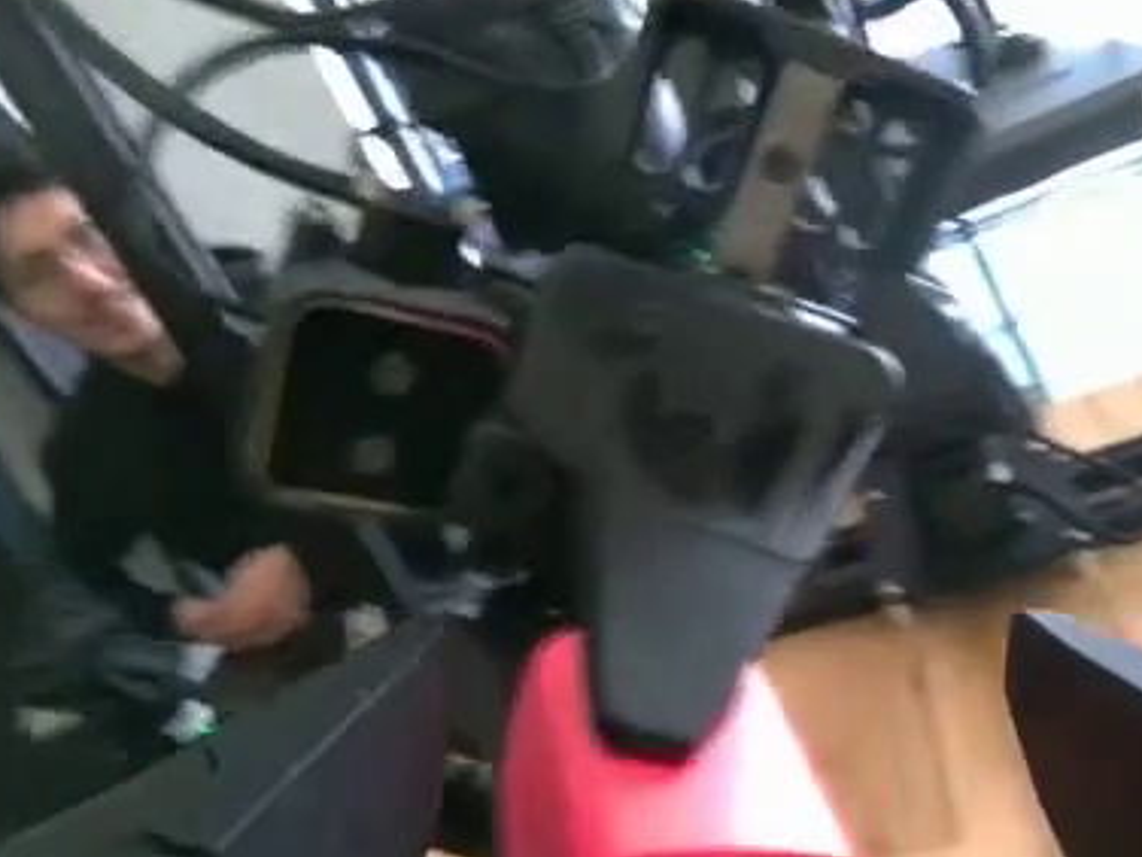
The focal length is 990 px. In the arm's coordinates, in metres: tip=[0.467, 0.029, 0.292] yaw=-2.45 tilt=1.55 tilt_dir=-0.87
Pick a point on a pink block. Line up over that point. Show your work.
Pink block: at (669, 828)
Going straight down, the gripper lands at: (804, 763)
Error right in the picture ≈ -0.014 m
Error up in the picture ≈ -0.013 m
Picture right, in the arm's axes = (cos(yaw), sin(yaw)) = (cos(-2.45), sin(-2.45)) = (-0.770, -0.638)
Picture up, in the arm's axes = (-sin(yaw), cos(yaw)) = (0.638, -0.770)
Move = error right · picture right + error up · picture up = -0.014 · (-0.770, -0.638) + (-0.013) · (0.638, -0.770) = (0.002, 0.019) m
New position = tip + move = (0.467, 0.029) + (0.002, 0.019) = (0.469, 0.048) m
Length of the move = √(0.002² + 0.019²) = 0.019 m
Lined up before the move (within 0.02 m)? 0.019 < 0.02, so yes
